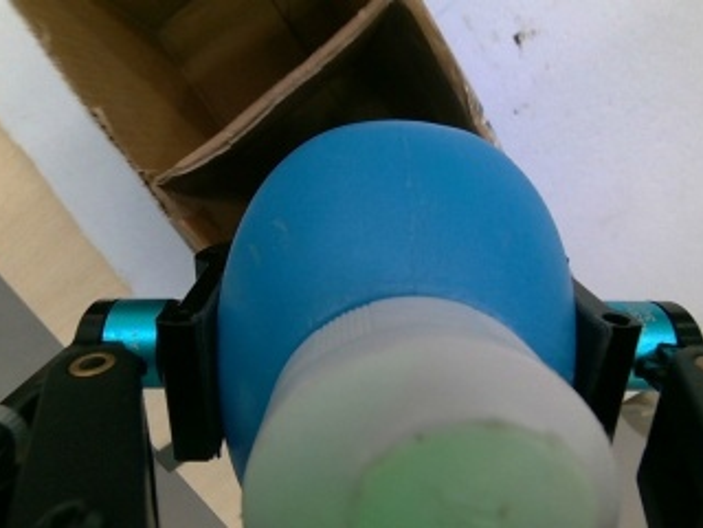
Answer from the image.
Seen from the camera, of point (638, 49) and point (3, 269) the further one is point (3, 269).
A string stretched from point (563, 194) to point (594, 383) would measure 10.2 inches.
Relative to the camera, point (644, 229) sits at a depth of 12.7 inches.
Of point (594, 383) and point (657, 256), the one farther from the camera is point (657, 256).
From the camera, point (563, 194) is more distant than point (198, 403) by 9.3 inches.
